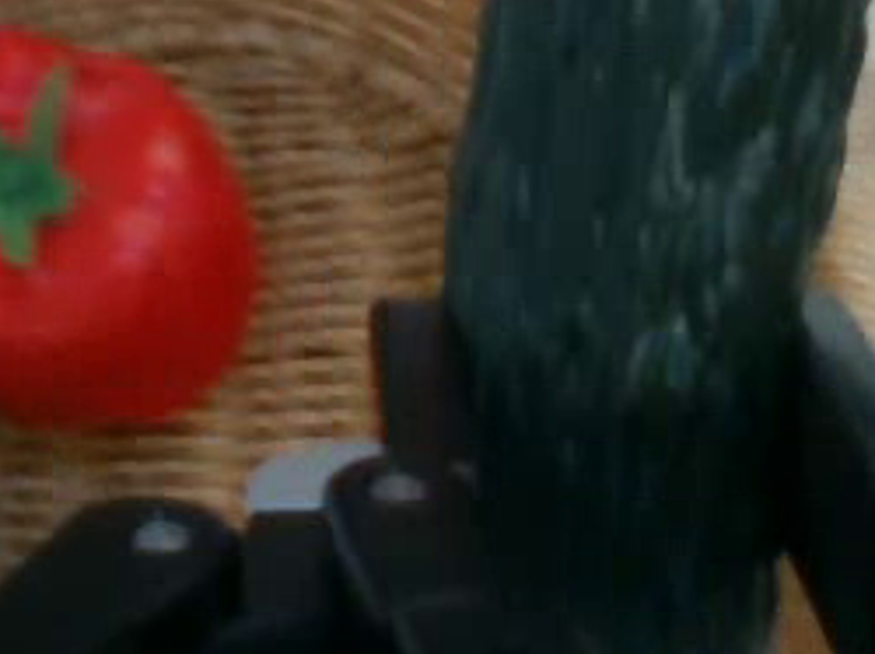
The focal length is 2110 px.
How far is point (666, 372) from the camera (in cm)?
16.5
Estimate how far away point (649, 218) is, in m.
0.16
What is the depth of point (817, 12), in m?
0.16
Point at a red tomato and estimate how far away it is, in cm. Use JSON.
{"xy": [47, 208], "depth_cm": 37.1}
